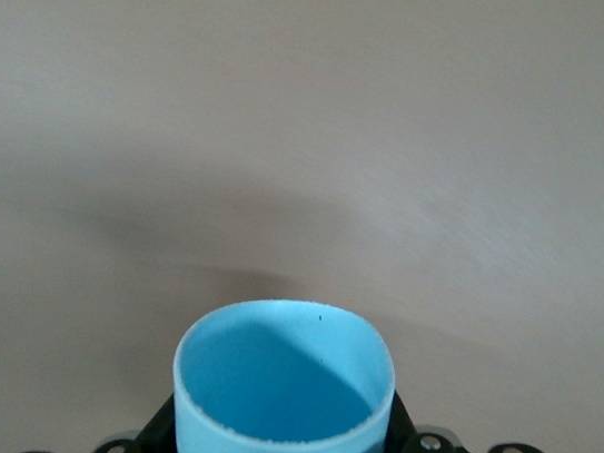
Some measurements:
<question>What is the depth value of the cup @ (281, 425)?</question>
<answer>179 mm</answer>
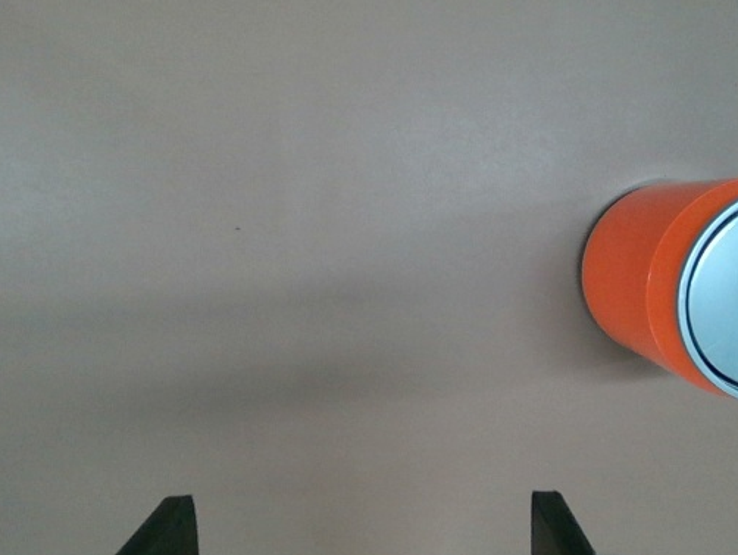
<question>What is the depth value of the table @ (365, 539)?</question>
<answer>656 mm</answer>
